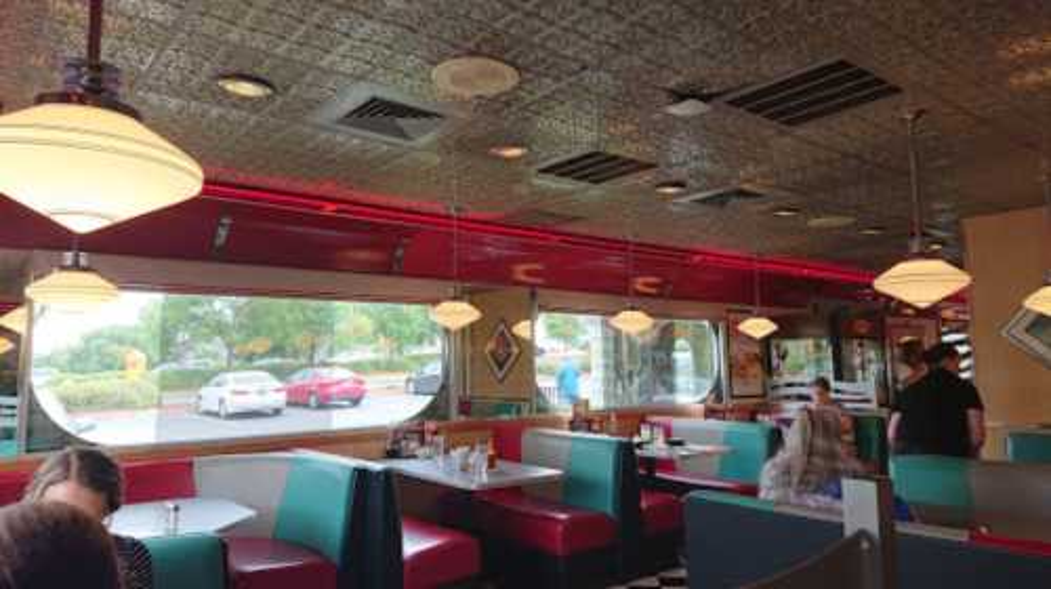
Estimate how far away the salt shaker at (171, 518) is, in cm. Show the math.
Endpoints: (172, 501), (172, 535)
Actual size ~ 16.1 cm
Apparent size = 535 - 501 = 34 px
Focal length ~ 690 px
Distance from the camera = focal length * actual size / apparent size = 690 * 16.1 / 34 = 326.7 cm
